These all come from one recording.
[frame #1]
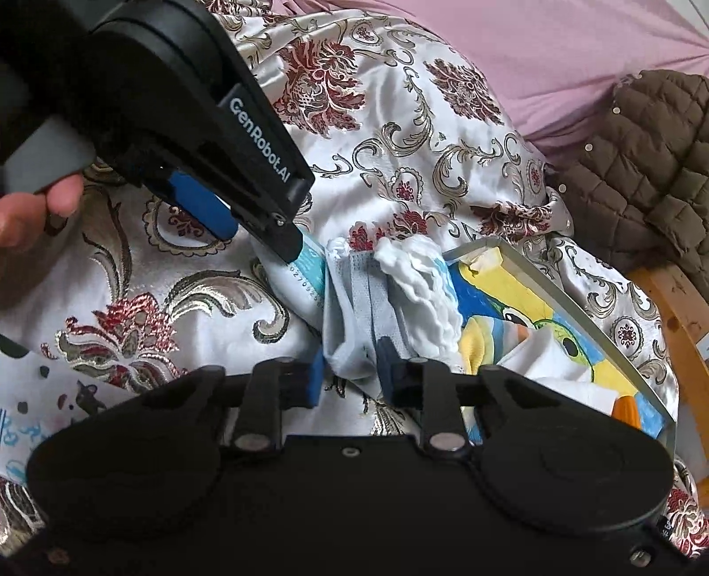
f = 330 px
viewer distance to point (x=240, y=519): 37 mm.
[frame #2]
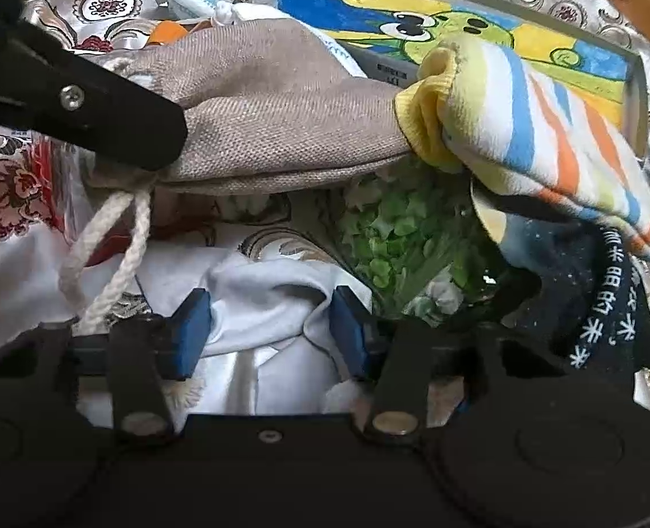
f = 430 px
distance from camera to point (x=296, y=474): 52 mm.
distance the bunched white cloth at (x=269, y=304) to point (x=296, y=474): 91 mm.
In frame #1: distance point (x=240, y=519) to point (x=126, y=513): 19 mm.
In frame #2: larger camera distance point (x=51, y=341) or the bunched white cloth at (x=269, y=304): The bunched white cloth at (x=269, y=304).
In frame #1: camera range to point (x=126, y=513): 31 mm.
